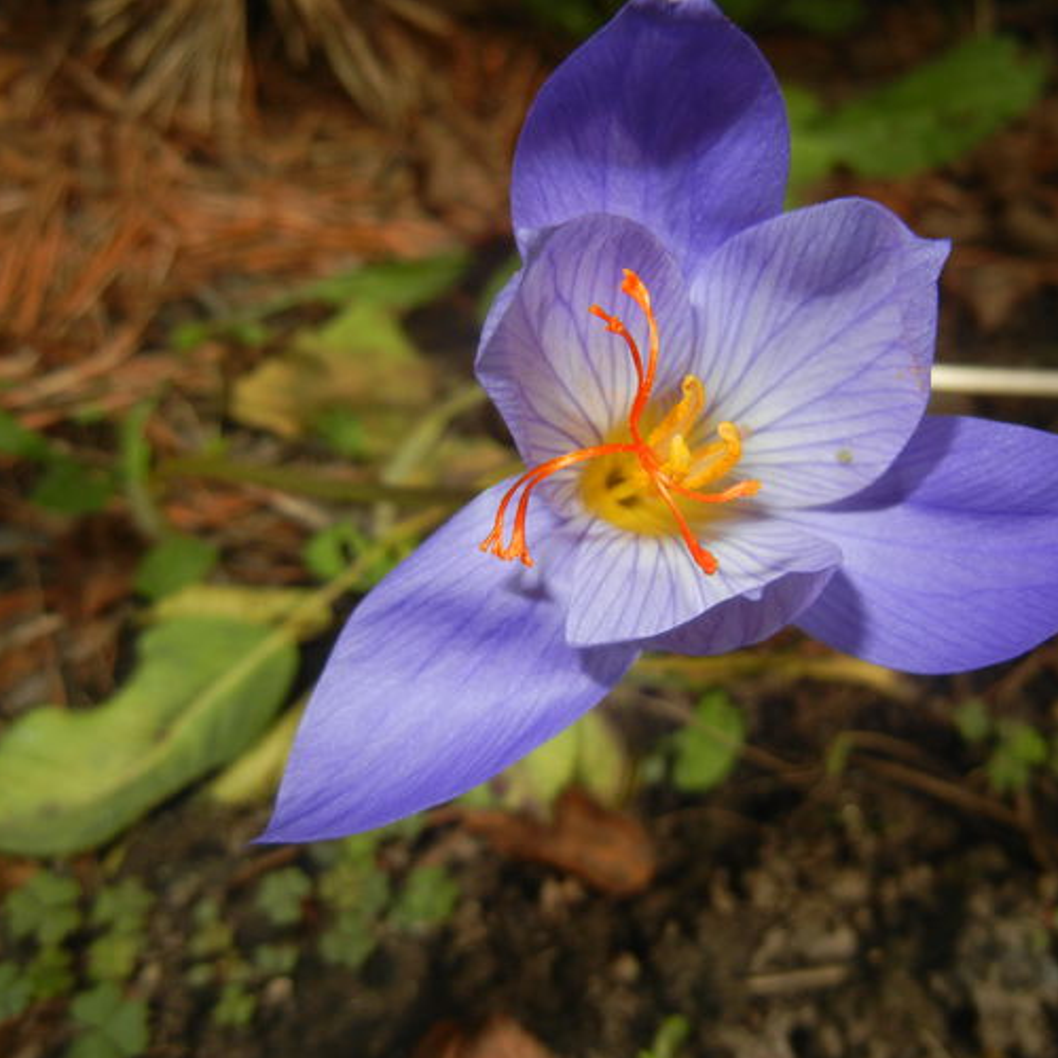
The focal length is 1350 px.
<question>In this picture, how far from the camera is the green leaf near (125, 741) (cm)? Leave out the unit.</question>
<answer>16.7</answer>
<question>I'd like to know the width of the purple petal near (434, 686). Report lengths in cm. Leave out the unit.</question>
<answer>1.9</answer>
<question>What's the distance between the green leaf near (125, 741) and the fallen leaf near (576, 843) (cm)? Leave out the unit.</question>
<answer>5.7</answer>
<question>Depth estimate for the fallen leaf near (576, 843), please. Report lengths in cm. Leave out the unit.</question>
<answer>16.2</answer>
